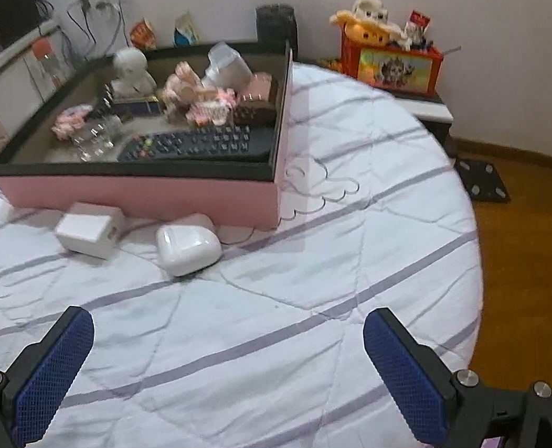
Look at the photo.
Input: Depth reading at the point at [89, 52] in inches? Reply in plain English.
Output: From where the picture was taken, the point at [89, 52] is about 42.4 inches away.
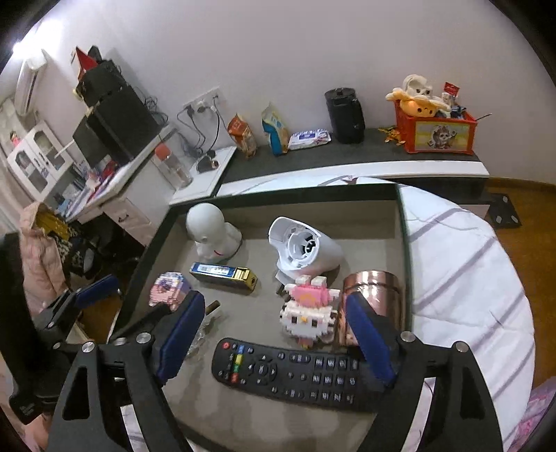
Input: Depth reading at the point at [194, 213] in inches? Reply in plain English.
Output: From where the picture was taken, the point at [194, 213] is about 8.5 inches away.
